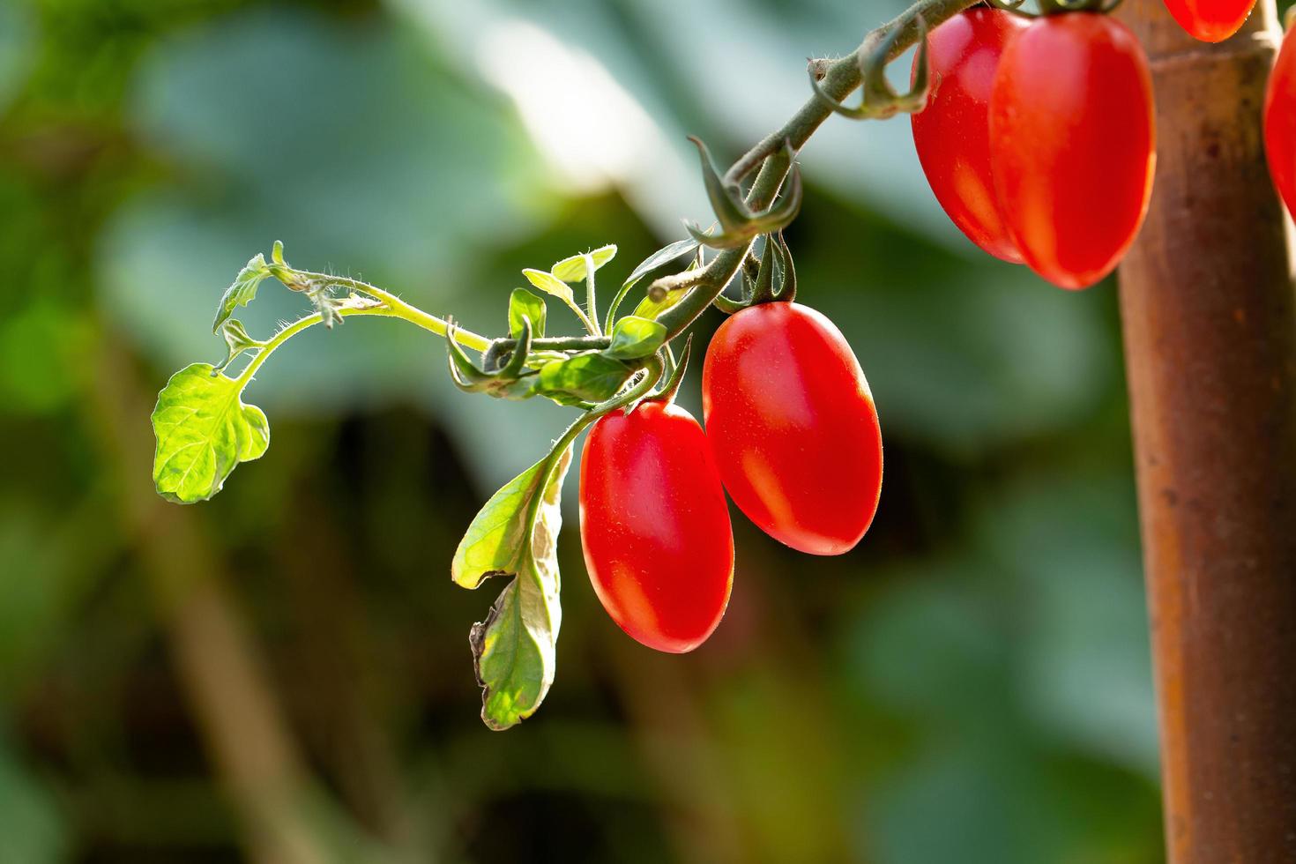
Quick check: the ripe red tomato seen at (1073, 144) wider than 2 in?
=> no
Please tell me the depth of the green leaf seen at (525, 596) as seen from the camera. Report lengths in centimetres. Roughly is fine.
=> roughly 33 cm
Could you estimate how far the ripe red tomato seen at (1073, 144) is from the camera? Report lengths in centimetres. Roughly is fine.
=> roughly 29 cm
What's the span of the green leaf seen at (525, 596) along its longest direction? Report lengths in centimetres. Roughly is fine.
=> roughly 4 cm
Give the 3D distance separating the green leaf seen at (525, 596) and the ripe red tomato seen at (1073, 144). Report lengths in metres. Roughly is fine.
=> roughly 0.11 m
